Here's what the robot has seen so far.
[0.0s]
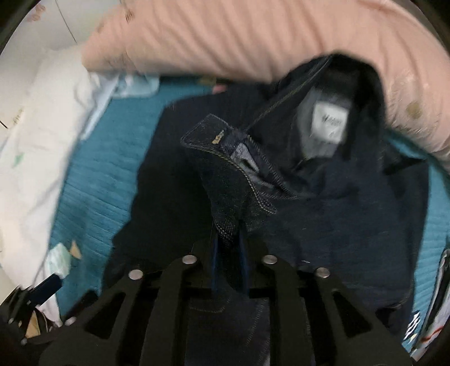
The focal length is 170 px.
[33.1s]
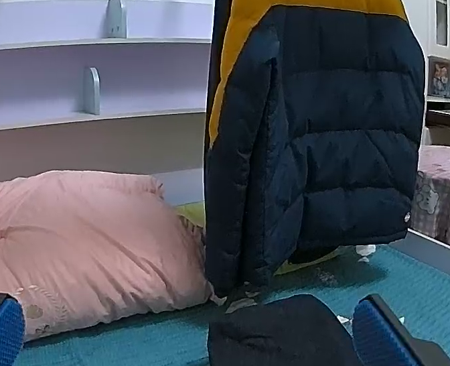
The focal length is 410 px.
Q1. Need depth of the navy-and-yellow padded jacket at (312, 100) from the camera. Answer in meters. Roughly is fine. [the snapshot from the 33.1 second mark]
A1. approximately 0.82m

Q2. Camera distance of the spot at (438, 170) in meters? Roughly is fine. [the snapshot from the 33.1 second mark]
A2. approximately 1.11m

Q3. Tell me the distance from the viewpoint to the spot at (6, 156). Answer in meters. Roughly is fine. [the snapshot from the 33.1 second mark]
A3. approximately 1.19m

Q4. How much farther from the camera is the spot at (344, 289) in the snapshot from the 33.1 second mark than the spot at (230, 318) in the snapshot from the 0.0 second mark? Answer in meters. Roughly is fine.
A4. 0.84m

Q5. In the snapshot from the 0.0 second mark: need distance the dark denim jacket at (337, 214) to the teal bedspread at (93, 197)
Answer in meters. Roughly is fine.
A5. approximately 0.39m

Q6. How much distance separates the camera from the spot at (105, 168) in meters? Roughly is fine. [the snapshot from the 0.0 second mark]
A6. approximately 0.27m

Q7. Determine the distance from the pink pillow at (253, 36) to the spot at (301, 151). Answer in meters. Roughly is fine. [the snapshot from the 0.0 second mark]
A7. approximately 0.16m

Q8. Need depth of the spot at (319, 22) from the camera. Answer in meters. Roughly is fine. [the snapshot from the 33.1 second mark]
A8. approximately 0.78m

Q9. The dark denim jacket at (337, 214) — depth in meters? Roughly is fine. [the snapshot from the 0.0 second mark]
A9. approximately 0.18m

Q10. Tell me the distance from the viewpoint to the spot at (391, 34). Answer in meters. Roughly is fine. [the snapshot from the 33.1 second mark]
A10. approximately 0.84m

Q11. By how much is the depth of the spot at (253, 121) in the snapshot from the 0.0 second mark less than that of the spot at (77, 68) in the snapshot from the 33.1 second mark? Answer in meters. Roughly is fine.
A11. 1.04m

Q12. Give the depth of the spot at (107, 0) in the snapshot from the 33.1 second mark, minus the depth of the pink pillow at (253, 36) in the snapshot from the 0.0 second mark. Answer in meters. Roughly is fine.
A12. 1.10m

